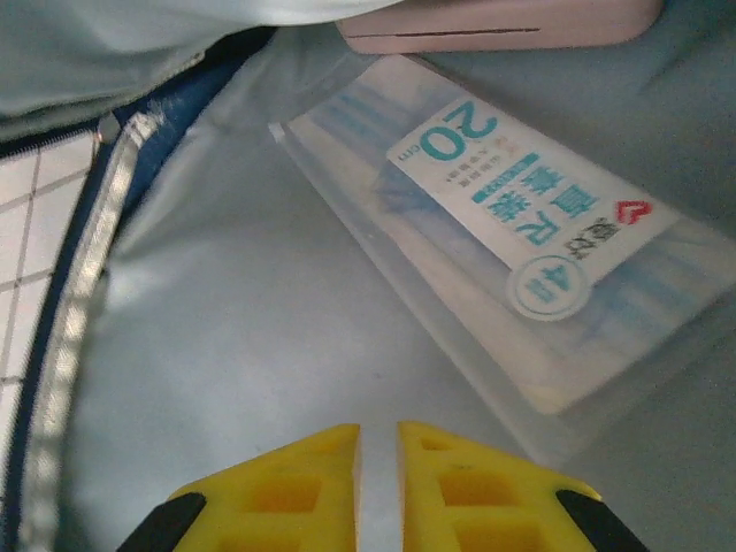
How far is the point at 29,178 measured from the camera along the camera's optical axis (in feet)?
1.65

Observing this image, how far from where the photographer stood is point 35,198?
1.601 feet

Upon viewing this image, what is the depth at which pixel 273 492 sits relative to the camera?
72 mm

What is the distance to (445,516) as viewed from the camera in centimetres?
5.9

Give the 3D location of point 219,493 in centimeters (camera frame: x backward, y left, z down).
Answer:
(-6.5, 2.1, 3.1)

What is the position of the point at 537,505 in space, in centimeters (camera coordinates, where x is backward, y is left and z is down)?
(-6.0, -2.3, 3.0)

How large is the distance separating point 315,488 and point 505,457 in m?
0.03

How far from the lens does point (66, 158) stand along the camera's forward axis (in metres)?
0.48

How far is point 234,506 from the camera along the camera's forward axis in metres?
0.06

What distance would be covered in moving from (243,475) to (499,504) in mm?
40

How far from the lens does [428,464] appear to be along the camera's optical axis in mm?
72

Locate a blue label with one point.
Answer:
(518, 220)

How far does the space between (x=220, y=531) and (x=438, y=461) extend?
0.03 m

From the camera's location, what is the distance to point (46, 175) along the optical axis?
48.9cm
